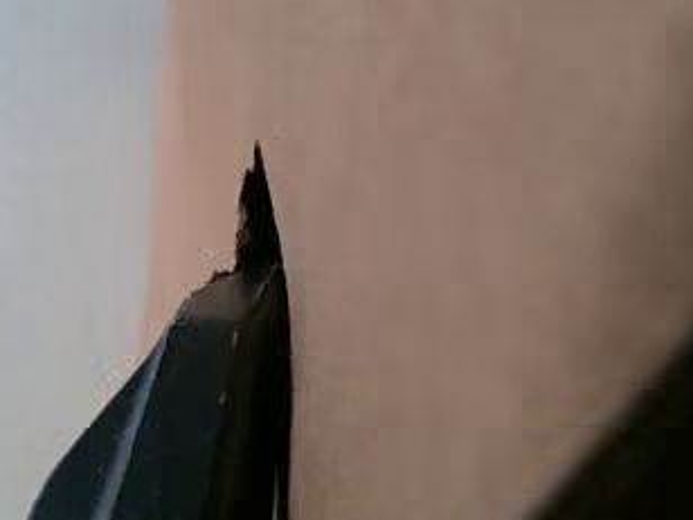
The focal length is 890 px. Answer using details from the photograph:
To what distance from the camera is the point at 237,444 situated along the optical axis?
0.226ft

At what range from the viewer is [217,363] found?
0.071 metres

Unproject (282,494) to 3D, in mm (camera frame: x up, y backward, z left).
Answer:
(-21, -80, 6)

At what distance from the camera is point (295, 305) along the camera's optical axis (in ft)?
0.257

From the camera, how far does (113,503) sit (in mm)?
63

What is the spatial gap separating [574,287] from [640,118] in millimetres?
11

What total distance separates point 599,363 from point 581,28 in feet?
0.063

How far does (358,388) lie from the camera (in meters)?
0.065

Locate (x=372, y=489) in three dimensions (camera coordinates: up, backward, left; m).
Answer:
(-0.016, -0.063, -0.002)

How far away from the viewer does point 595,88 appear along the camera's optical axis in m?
0.049

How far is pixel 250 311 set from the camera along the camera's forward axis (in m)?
0.077

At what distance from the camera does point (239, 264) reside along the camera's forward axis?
0.089 m

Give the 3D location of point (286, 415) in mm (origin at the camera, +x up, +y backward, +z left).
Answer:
(-14, -79, 5)

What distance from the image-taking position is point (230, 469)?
0.067 meters
